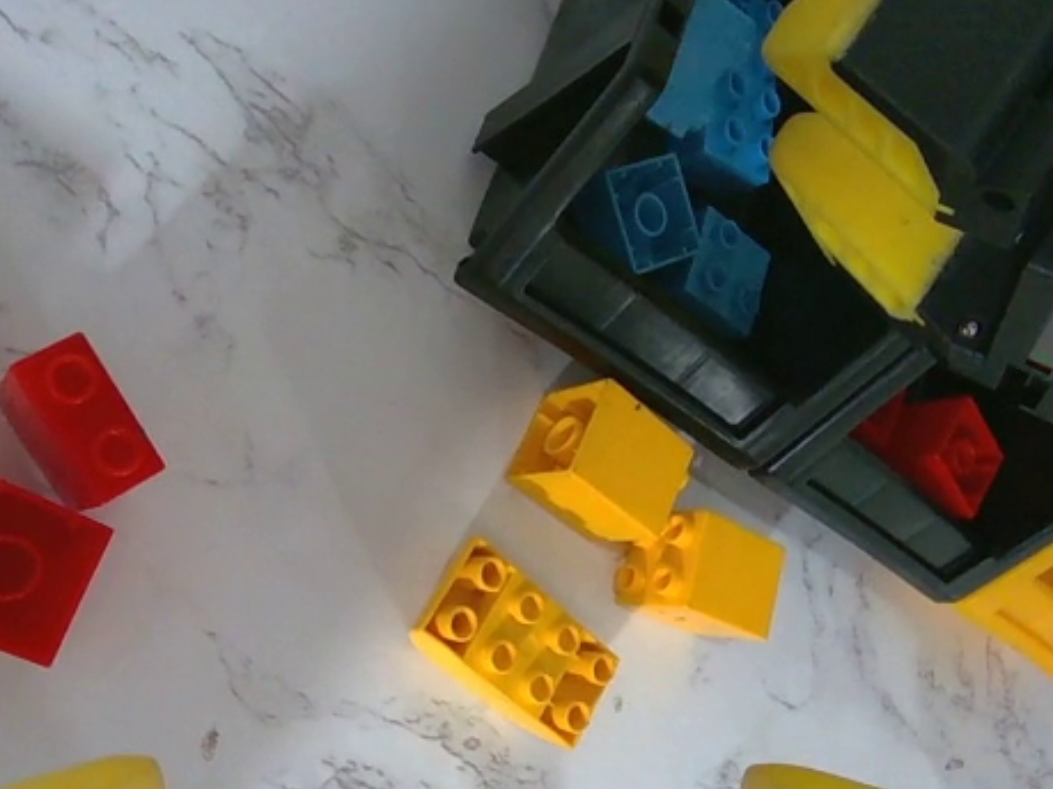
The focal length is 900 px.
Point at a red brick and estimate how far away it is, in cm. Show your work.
Position in the image: (941, 450)
Edge pixels: (897, 423), (995, 474)
Size in the image = sqrt((995 - 897)**2 + (474 - 423)**2) = 110 px
Real size ~ 4.2 cm
Depth = focal length * real size / size in the image = 900 * 4.2 / 110 = 34.4 cm
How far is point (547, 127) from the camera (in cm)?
24.5
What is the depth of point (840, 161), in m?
0.241
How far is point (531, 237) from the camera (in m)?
0.226
